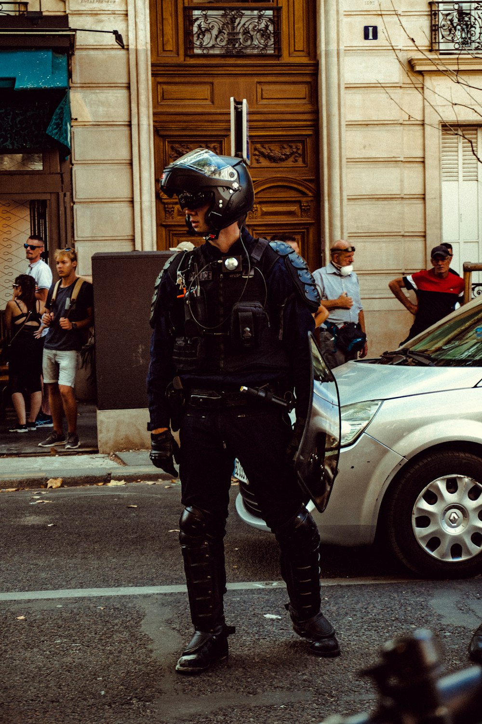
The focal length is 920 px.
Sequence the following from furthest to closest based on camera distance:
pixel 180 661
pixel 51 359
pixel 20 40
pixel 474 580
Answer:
pixel 20 40 > pixel 51 359 > pixel 474 580 > pixel 180 661

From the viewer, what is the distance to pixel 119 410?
8477 mm

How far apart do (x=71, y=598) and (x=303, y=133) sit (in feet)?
32.8

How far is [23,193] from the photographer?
12.6m

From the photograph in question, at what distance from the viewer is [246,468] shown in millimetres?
3604

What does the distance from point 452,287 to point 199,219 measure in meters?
6.25

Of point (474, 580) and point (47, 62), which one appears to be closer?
point (474, 580)

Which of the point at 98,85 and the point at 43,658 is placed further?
the point at 98,85

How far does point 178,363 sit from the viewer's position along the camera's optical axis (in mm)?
3705

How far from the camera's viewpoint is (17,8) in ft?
40.4

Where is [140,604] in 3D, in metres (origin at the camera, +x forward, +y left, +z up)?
(4.34, 0.47, -1.14)

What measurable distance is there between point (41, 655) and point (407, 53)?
11216 millimetres

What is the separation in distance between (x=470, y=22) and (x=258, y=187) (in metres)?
3.82

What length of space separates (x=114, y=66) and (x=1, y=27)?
5.27 ft

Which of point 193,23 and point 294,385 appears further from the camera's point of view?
point 193,23

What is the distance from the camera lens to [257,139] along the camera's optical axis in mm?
13219

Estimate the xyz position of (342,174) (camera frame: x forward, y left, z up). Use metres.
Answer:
(13.03, -1.43, 2.64)

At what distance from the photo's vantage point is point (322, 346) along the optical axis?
8.83m

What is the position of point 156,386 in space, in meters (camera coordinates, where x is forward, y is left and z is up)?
(3.79, 0.35, -0.10)

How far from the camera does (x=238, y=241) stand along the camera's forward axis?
12.2 feet

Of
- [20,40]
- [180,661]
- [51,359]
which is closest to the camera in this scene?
[180,661]

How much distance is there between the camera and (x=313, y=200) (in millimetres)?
13367

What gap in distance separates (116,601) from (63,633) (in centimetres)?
46
